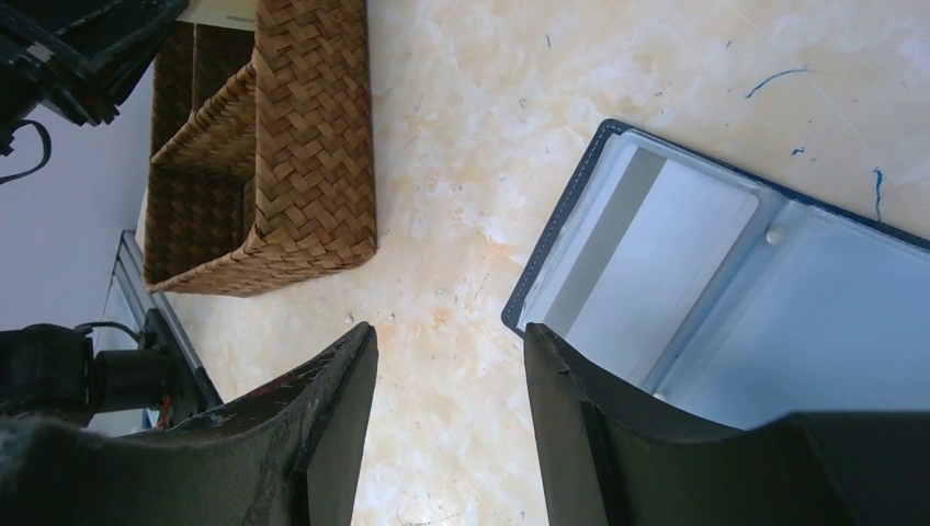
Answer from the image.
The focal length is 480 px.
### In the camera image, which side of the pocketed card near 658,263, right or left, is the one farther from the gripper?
Right.

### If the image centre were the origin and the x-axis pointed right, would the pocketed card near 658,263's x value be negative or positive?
Positive.

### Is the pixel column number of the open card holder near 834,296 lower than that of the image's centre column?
No.

